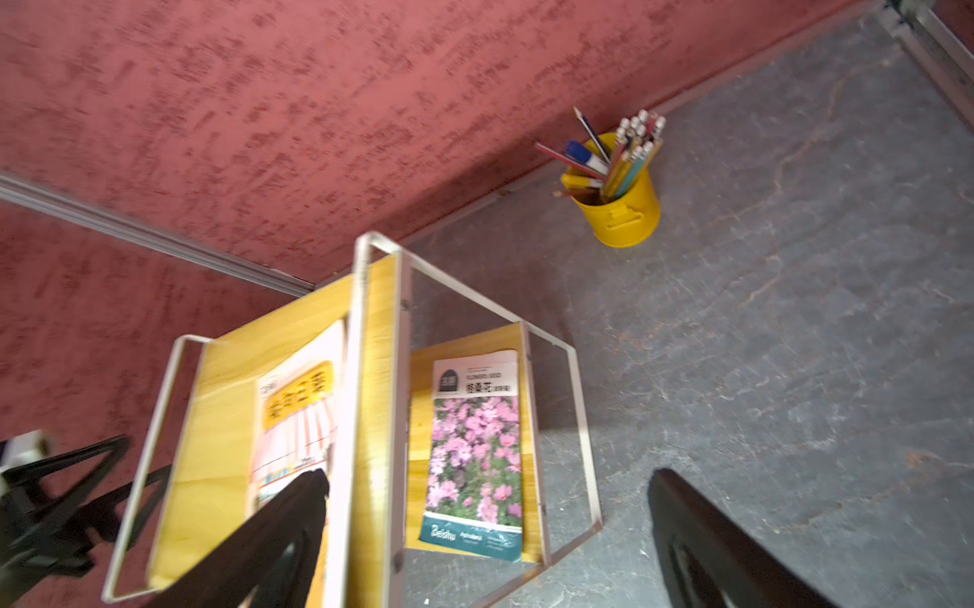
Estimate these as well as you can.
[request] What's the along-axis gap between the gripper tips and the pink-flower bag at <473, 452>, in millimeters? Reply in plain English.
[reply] Measured along the approach axis, the fingertips are short of the pink-flower bag at <473, 452> by 176 mm.
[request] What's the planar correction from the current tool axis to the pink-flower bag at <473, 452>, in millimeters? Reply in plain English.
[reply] To center the pink-flower bag at <473, 452> on the tool axis, the gripper moves 10 mm left and 191 mm down.
